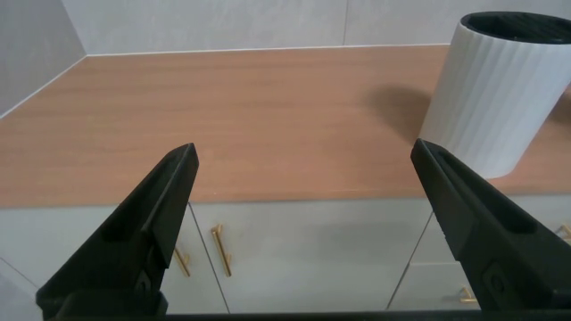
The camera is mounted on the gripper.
Estimate how far from the lens the spot at (127, 147) is.
A. 0.483 meters
B. 0.294 meters
C. 0.796 meters
D. 0.178 meters
-> A
depth from camera for the spot at (539, 196)
A. 0.428 meters
B. 0.651 meters
C. 1.512 meters
D. 0.993 meters
-> A
How far off is the spot at (45, 272) from whoever took this picture?
A. 3.249 meters
B. 1.780 meters
C. 0.534 meters
D. 0.975 meters
-> C
How far would I have to move to get from the spot at (78, 264) to the spot at (381, 96) in a straight line?
A. 0.335 meters
B. 0.596 meters
C. 1.063 meters
-> B
Tell me: the spot at (267, 47) or the spot at (78, 264), which is nearer the camera?
A. the spot at (267, 47)
B. the spot at (78, 264)
-> B
the spot at (490, 61) further from lens than the spot at (381, 96)
A. Yes
B. No
-> B
What is the distance between the spot at (490, 61) and the spot at (267, 47), measured point to point?
A. 0.344 meters
B. 0.612 meters
-> B
